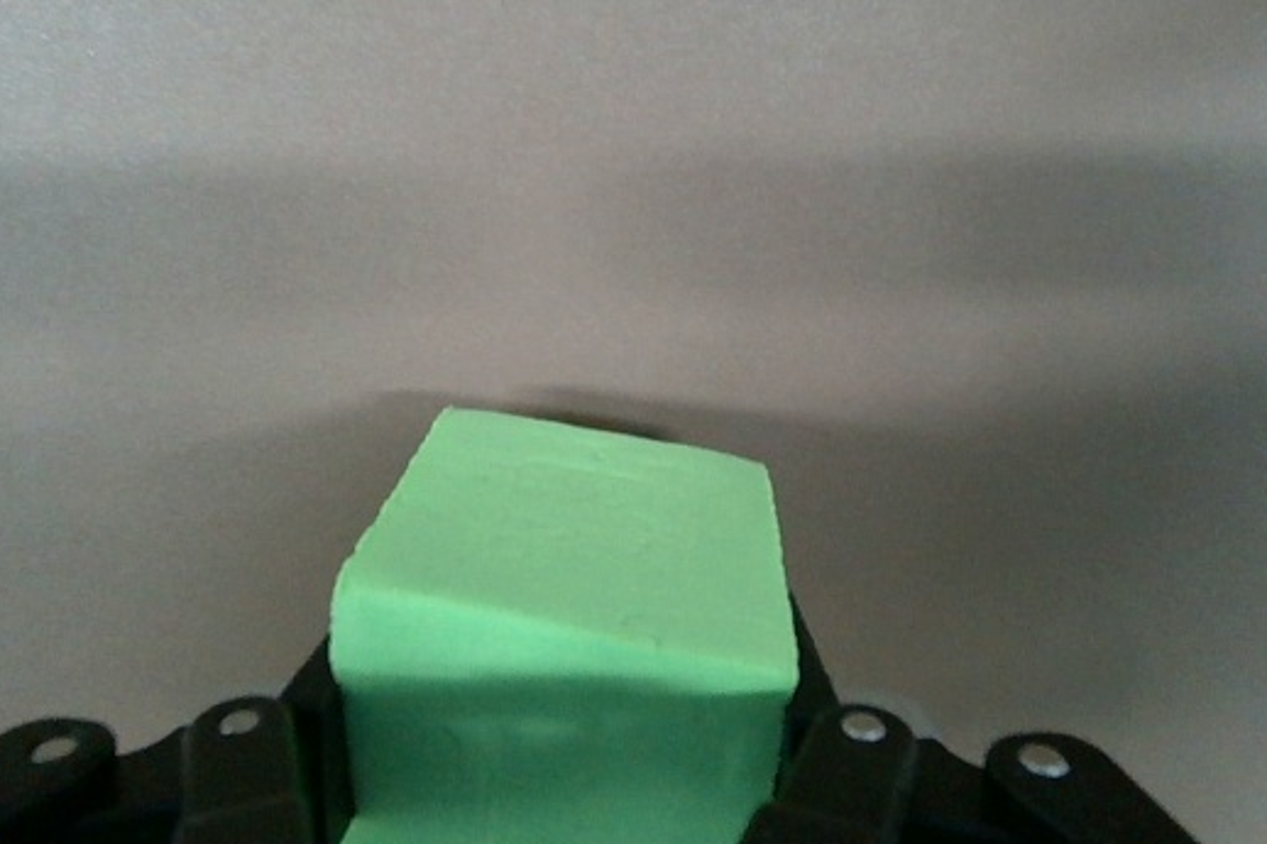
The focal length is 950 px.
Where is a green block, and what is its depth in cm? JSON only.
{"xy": [566, 647], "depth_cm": 11.2}
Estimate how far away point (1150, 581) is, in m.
0.221
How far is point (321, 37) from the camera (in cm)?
17.8
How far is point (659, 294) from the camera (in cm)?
19.4
